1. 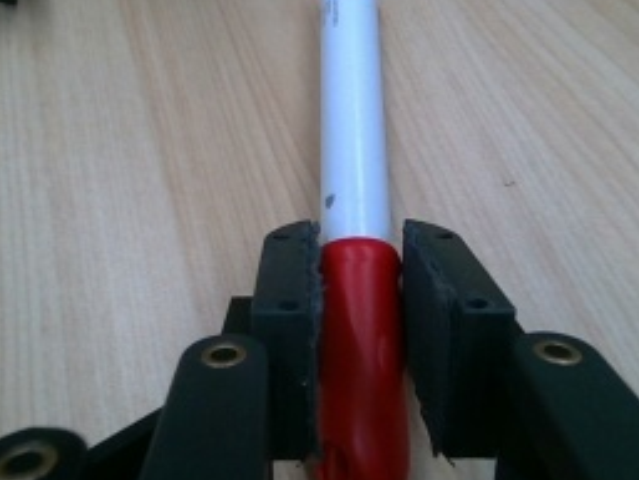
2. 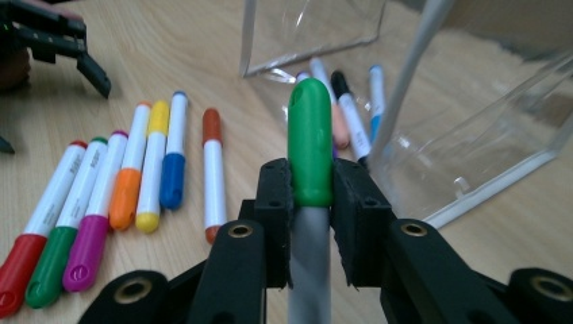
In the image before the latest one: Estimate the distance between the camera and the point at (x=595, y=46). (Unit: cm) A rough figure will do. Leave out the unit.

15

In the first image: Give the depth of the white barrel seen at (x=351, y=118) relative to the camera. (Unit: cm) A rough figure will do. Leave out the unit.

11

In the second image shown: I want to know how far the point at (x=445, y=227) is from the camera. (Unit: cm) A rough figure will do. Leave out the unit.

21

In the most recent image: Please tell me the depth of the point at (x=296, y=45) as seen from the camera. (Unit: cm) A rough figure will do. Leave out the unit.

38

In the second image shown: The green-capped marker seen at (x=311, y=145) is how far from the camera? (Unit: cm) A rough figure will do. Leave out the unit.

11

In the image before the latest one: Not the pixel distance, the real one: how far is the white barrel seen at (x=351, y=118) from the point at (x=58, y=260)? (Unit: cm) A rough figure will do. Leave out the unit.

7

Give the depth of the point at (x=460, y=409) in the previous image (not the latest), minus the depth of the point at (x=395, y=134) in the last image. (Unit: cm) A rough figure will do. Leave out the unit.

-20

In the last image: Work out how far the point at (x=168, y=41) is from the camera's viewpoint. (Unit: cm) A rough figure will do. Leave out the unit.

39

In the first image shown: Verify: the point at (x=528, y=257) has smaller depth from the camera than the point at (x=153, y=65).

yes

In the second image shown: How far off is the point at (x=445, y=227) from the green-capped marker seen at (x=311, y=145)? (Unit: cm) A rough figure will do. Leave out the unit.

15

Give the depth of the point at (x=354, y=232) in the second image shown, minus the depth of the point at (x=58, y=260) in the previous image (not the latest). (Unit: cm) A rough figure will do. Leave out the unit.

-4

